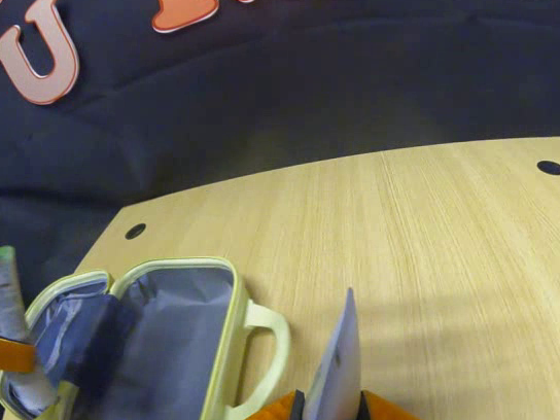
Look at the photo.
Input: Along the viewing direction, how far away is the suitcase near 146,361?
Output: Somewhere near 13.8 in.
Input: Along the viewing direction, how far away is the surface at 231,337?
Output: Somewhere near 11.5 in.
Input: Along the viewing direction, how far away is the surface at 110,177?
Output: Somewhere near 28.5 in.
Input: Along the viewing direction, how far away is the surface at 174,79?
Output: Somewhere near 21.5 in.
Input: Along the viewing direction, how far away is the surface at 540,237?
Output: Somewhere near 13.8 in.
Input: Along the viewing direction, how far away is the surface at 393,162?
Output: Somewhere near 24.1 in.
